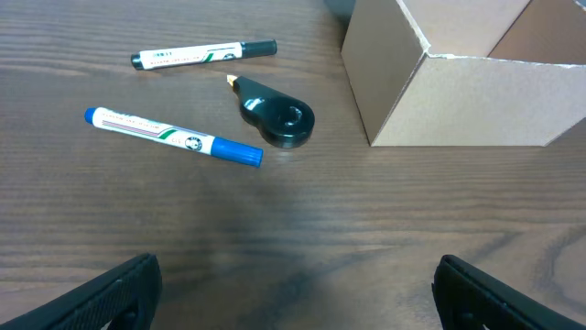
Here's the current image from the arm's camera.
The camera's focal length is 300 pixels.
If only the right half of the picture were kept, would the smooth white cylindrical whiteboard marker at (149, 60) be cropped out? Answer: Yes
Suppose the picture is drawn on a screen starting at its bottom row. Which shows up first, the smooth white cylindrical whiteboard marker at (149, 60) or the blue marker at (126, 124)? Answer: The blue marker
